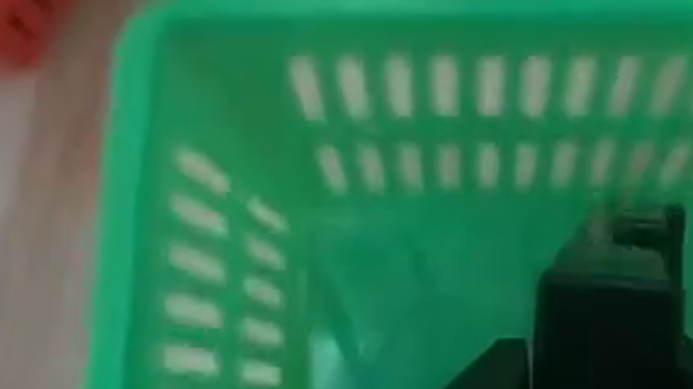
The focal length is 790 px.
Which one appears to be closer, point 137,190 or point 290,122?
point 137,190

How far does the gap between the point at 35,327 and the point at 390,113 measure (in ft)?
0.276

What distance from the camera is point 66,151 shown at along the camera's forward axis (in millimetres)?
174

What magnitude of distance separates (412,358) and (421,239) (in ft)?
0.076

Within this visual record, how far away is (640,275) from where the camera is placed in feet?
0.269

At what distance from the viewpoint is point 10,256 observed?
16.9 centimetres

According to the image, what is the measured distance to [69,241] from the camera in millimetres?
168

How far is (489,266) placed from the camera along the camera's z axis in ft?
0.495

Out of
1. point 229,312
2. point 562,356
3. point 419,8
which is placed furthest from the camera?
point 229,312

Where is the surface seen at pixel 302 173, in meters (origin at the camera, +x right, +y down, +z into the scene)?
(-0.007, -0.004, 0.145)

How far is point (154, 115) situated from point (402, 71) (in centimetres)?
3.4

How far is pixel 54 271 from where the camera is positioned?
167 mm

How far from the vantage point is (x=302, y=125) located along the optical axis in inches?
5.17

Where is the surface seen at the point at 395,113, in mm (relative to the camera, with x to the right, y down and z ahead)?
(8, -13, 126)

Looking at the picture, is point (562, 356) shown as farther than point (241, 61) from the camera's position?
No

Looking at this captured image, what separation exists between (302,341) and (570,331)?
0.251ft

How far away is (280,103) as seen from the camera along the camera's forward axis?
126 millimetres

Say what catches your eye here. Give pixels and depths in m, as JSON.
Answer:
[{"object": "green basket", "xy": [541, 27], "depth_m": 0.106}]
